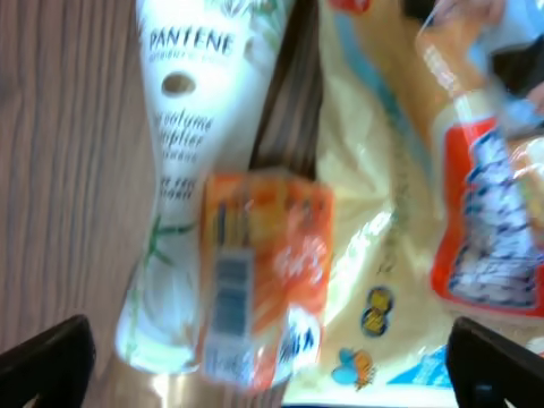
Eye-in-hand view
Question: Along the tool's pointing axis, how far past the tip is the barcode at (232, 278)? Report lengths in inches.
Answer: approximately 1.1 in

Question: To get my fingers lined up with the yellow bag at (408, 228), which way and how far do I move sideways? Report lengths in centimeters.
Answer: 5.7 cm right

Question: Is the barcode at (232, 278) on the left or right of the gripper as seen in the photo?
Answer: left

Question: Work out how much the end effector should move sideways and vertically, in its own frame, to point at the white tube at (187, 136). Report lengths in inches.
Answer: 1.1 in left; 1.6 in up

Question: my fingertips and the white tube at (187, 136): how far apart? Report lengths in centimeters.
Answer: approximately 7.1 cm

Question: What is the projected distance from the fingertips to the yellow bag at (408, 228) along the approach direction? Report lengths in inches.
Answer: approximately 2.4 in

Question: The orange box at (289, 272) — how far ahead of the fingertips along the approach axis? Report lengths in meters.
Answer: approximately 0.039 m

